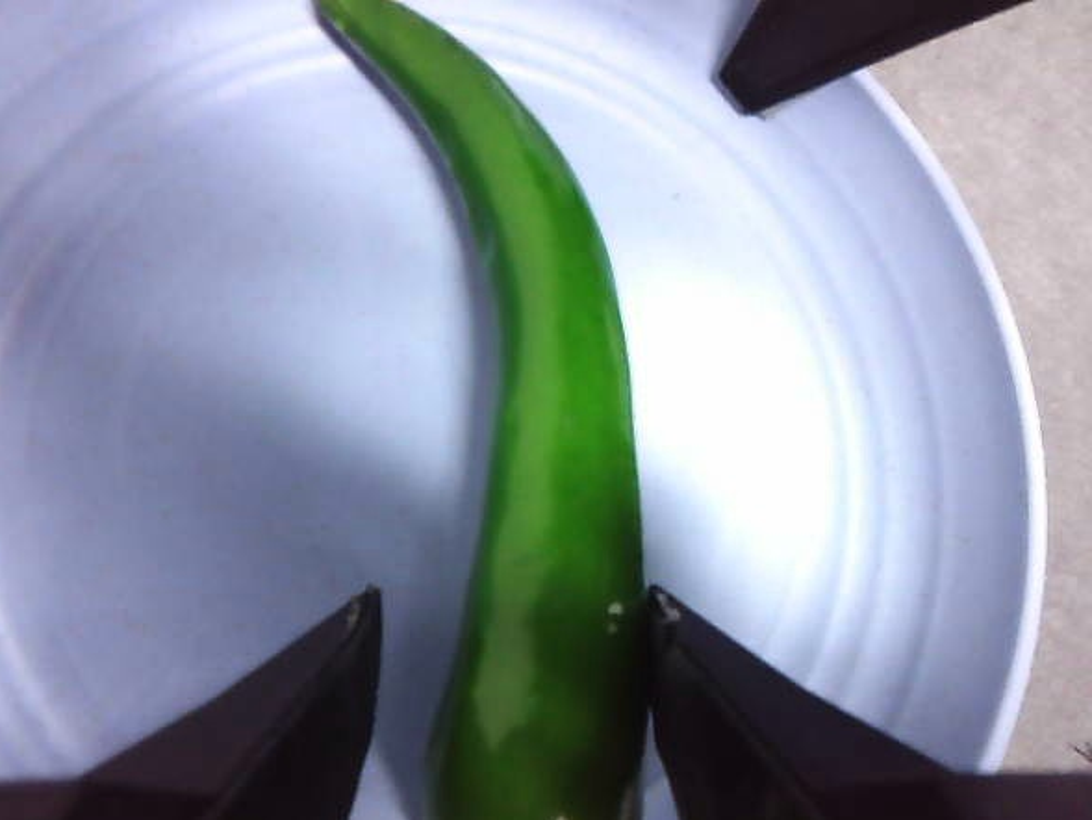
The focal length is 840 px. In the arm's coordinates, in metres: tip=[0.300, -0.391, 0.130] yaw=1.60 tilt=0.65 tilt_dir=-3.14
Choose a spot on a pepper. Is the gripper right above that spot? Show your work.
Pepper: pixel (546, 538)
Going straight down, the gripper lands at: (512, 616)
Error right in the picture ≈ 0.006 m
Error up in the picture ≈ 0.012 m
Picture right, in the arm's axes = (cos(yaw), sin(yaw)) = (cos(1.60), sin(1.60)) = (-0.029, 1.000)
Picture up, in the arm's axes = (-sin(yaw), cos(yaw)) = (-1.000, -0.029)
Move = error right × picture right + error up × picture up = 0.006 × (-0.029, 1.000) + 0.012 × (-1.000, -0.029) = (-0.012, 0.006) m
New position = tip + move = (0.300, -0.391) + (-0.012, 0.006) = (0.288, -0.385) m
Distance to move = √((-0.012)² + 0.006²) = 0.013 m
Lined up (within 0.02 m)? 0.013 < 0.02, so yes
